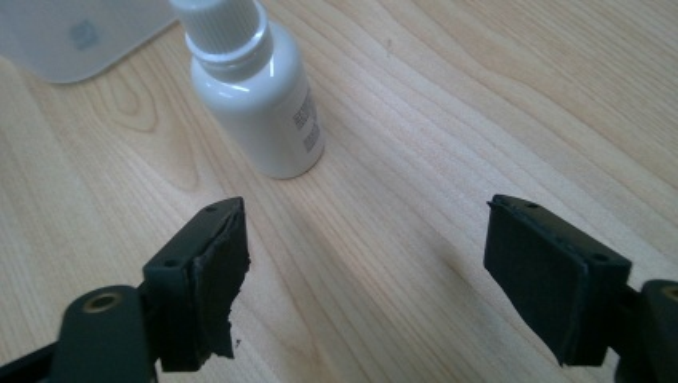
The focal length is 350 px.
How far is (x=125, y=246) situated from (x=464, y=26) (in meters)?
0.166

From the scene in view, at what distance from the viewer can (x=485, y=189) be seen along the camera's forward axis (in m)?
0.125

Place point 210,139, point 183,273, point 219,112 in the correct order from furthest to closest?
point 210,139
point 219,112
point 183,273

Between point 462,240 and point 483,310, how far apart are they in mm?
23

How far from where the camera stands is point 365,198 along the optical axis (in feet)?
0.422

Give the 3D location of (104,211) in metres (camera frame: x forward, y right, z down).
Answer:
(0.138, -0.093, 0.008)

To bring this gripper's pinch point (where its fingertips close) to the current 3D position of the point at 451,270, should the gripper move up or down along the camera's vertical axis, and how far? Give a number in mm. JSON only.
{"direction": "down", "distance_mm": 18}

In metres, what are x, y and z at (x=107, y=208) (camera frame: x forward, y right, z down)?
(0.138, -0.092, 0.006)

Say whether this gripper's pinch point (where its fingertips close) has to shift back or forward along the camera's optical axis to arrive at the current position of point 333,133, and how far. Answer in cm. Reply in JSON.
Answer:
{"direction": "forward", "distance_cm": 2.7}

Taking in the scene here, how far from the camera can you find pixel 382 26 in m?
0.154

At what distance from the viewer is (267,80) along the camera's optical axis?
8.8 centimetres

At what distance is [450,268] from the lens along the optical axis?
117 mm

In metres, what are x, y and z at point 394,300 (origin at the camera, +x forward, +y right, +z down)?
(0.116, 0.019, 0.036)

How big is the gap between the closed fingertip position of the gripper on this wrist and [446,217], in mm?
32

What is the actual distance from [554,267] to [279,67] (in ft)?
0.255

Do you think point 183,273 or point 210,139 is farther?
point 210,139

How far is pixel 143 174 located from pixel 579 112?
17.4cm

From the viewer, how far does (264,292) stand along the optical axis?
0.121 meters

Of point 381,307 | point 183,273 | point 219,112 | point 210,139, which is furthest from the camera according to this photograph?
point 210,139

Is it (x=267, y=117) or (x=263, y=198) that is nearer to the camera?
(x=267, y=117)

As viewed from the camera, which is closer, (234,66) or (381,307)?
(234,66)

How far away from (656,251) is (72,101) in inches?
9.37

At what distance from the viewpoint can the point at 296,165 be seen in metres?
0.125

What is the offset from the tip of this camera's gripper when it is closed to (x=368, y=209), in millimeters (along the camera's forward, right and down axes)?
(15, 2, -2)

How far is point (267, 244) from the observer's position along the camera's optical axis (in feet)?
0.416

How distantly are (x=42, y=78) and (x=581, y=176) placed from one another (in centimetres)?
22.8

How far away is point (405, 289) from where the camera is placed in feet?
0.382
